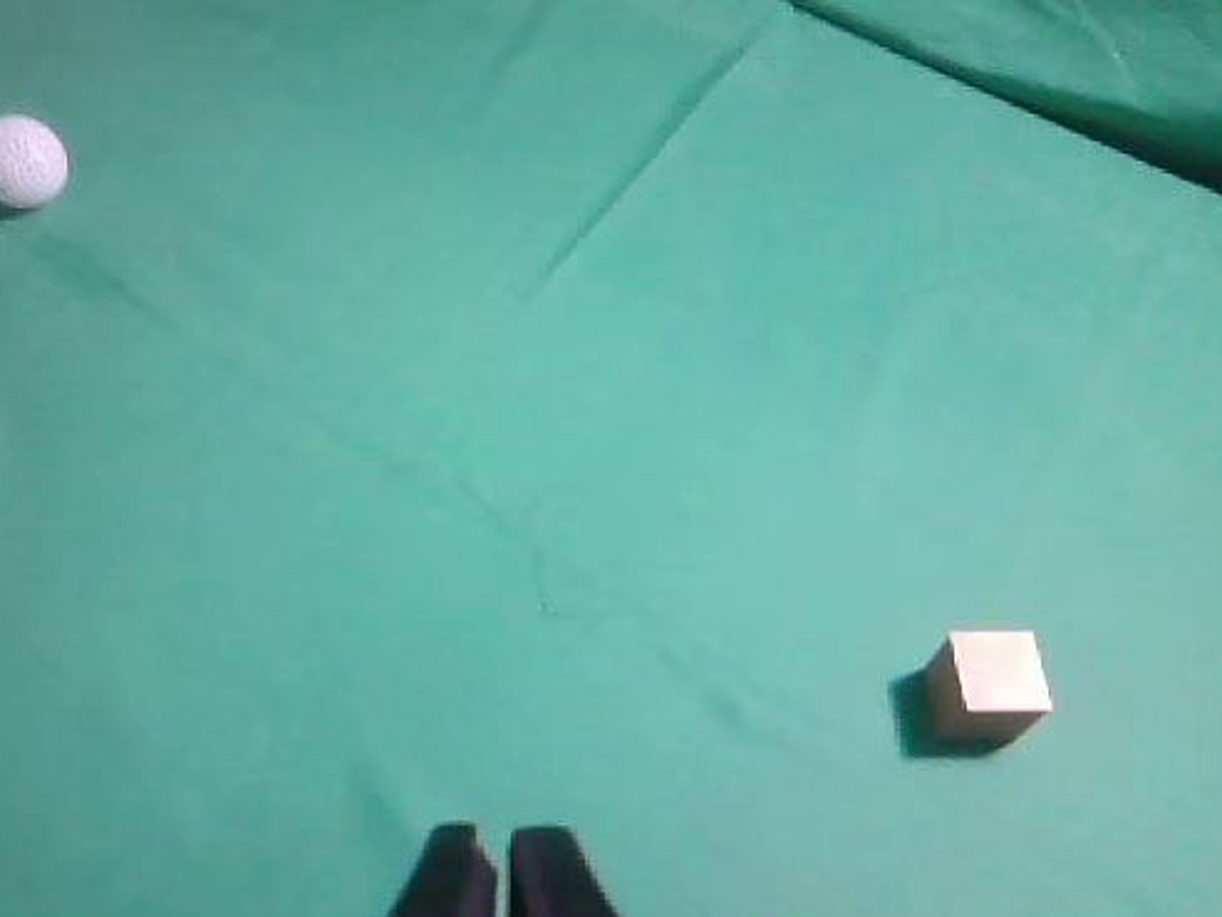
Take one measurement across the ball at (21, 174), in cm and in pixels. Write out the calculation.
Physical size ≈ 4.3 cm
Edge pixels: (21, 115), (21, 209)
Apparent size = 209 - 115 = 94 px
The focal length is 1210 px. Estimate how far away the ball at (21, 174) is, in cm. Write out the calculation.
Distance from the camera = focal length × physical size / apparent size = 1210 × 4.3 / 94 = 55.4 cm
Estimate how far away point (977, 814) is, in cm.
43.5
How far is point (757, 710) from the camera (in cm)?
45.6
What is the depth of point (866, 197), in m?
0.593
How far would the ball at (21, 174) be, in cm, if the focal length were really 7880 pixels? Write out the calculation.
Distance from the camera = focal length × physical size / apparent size = 7880 × 4.3 / 94 = 360.5 cm
